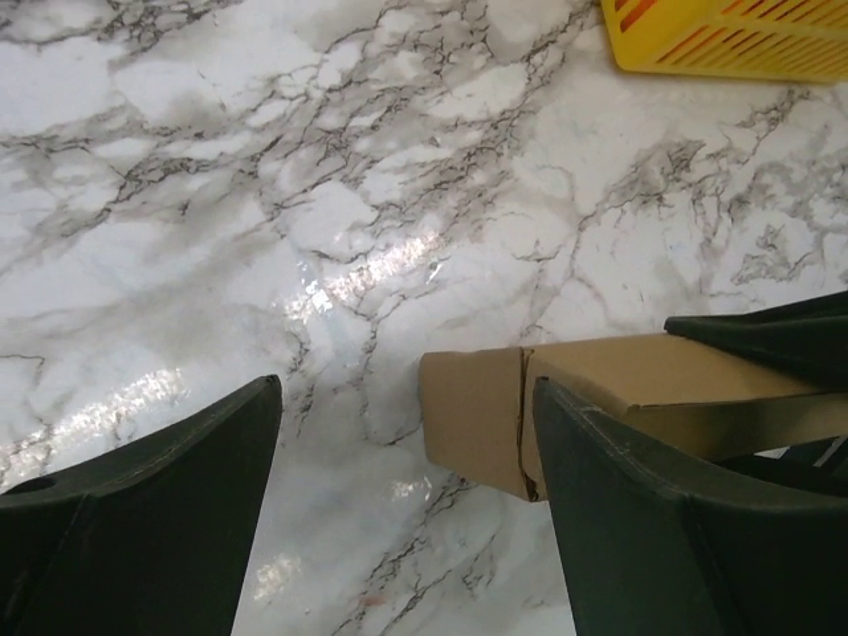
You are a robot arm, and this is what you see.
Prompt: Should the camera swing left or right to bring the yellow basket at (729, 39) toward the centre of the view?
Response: Right

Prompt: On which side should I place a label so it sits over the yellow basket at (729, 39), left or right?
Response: Right

